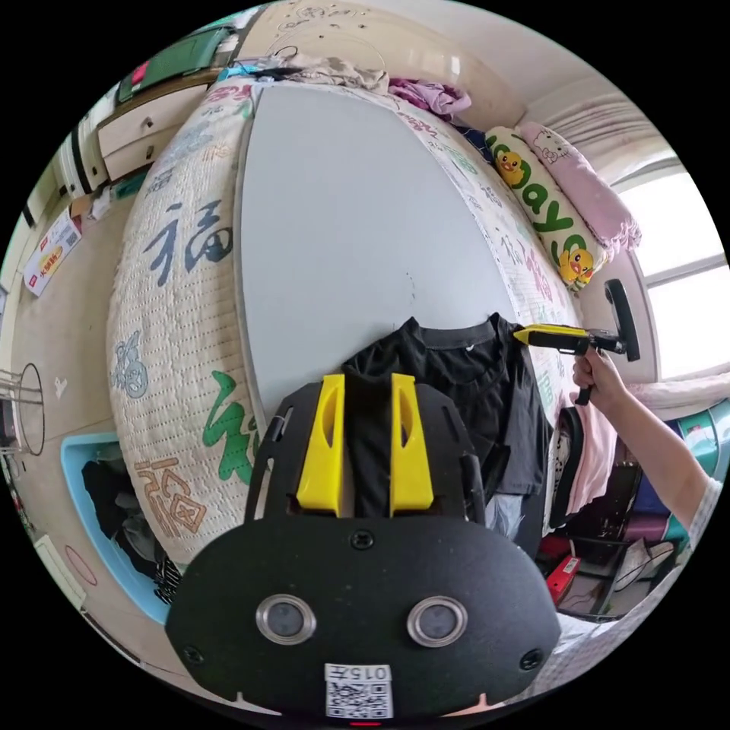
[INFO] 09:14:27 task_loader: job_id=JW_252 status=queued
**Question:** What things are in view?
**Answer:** A grey board on a patterned bed, a black shirt, two pillows, a blue tub of clothes, a drawer unit, a window and two grippers with yellow jaws.

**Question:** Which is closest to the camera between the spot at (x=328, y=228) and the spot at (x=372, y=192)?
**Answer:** The spot at (x=328, y=228).

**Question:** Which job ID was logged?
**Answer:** The logged job ID is JW_252.

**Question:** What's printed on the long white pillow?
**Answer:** Yellow ducks and green letters

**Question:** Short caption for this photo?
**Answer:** Handling a black shirt on a bed

